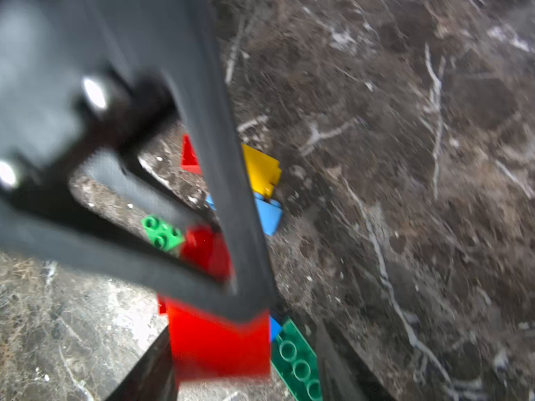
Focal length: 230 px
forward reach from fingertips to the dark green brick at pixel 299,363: 48 millimeters
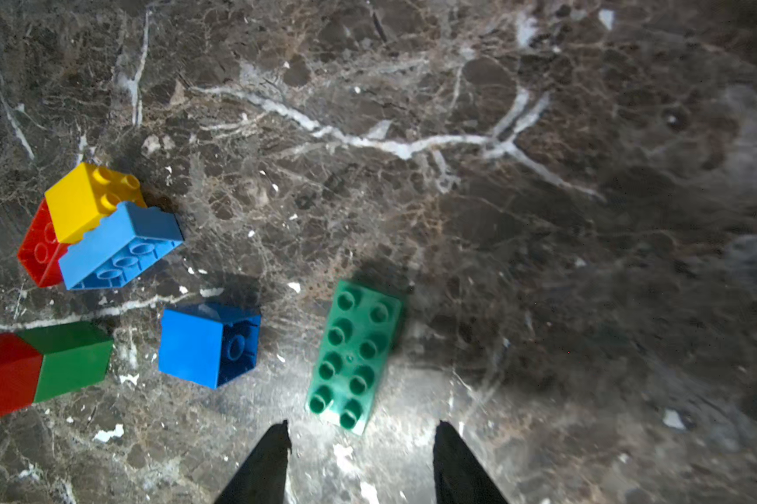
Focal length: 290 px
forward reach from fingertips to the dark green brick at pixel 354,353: 44 millimeters
